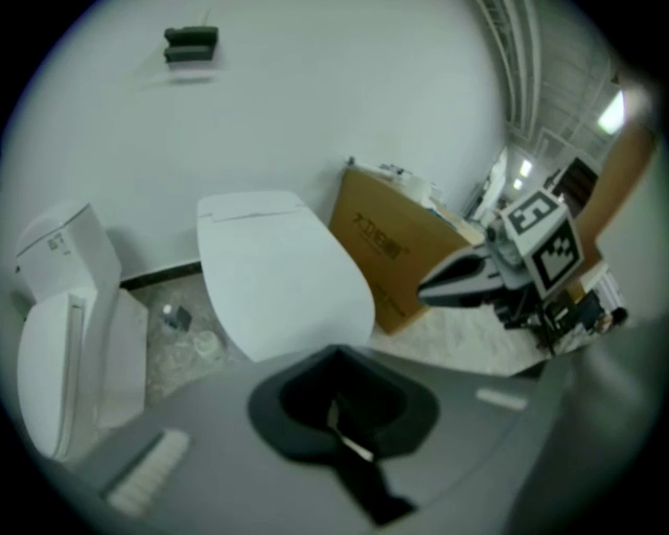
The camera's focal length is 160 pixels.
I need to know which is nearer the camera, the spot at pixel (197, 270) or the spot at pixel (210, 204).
the spot at pixel (210, 204)
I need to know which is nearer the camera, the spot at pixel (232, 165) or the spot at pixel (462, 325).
the spot at pixel (232, 165)
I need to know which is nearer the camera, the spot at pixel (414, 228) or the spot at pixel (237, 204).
the spot at pixel (237, 204)
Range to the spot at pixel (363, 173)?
735mm
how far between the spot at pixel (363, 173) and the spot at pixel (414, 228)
396mm
